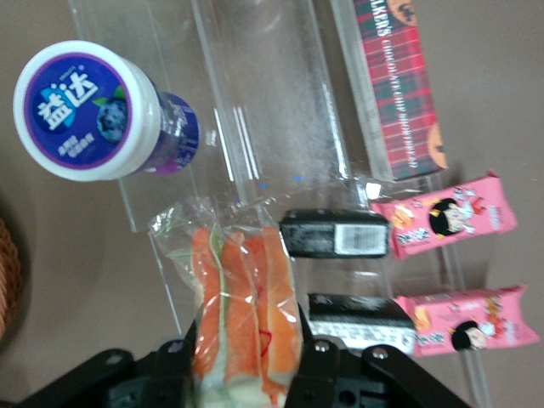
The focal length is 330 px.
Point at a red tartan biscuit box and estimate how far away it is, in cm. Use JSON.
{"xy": [378, 31], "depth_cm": 23.1}
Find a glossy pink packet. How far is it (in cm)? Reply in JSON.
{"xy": [433, 220], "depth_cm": 28.5}
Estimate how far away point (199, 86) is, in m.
0.341
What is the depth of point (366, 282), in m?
0.359
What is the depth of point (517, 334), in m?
0.289
